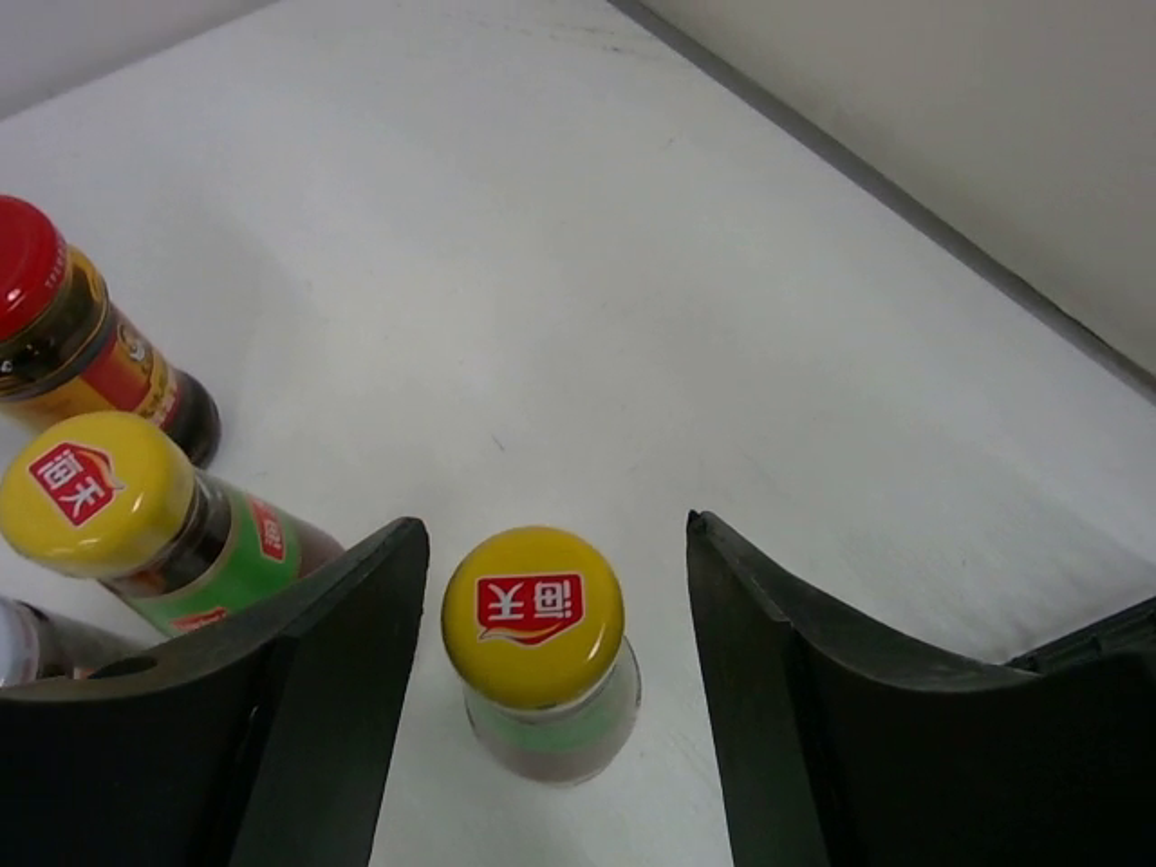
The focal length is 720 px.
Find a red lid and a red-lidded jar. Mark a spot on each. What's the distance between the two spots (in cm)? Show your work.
Red lid: at (33, 248), depth ≈ 23.7 cm
Red-lidded jar: at (74, 360), depth ≈ 25.7 cm
Difference across the image ≈ 3.6 cm
Depth difference = 25.7 - 23.7 = 2.0 cm
Straight-line distance = √(difference across the image² + depth difference²) = √(3.6² + 2.0²) = 4.1 cm
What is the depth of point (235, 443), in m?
0.35
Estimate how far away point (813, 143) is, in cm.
45.5
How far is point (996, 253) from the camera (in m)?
0.41
